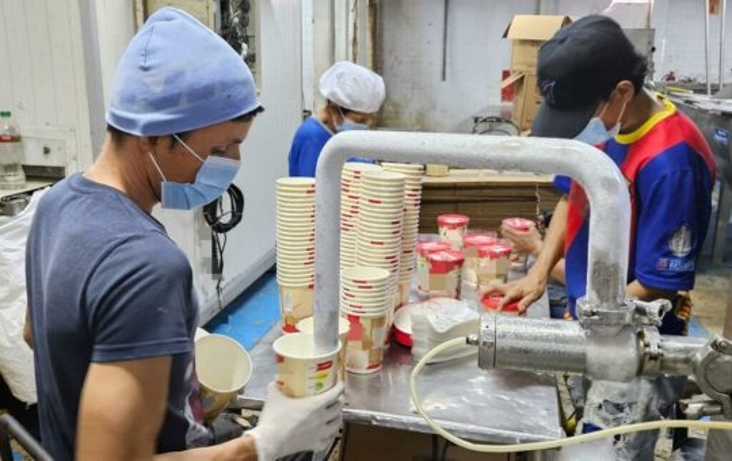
Operator: Hey, how wide's the black baseball cap @ (x=580, y=73)? Roughly is fine.
Robot: Approximately 0.2 m
Operator: How much distance lies between the black baseball cap @ (x=580, y=73) and the blue surgical cap @ (x=178, y=79), point to point? Roughly is fine.
Robot: Approximately 0.7 m
Operator: Along the viewing direction, how far away is the curved metal tube @ (x=477, y=156)? Roughly is fine.
Robot: Approximately 1.3 m
Operator: What distance separates the blue surgical cap @ (x=178, y=79) from the camera? Roughly is fine.
Robot: Approximately 1.5 m
Operator: Is the blue surgical cap @ (x=178, y=79) small enough across to fit a 0.53 m opening?
Robot: Yes
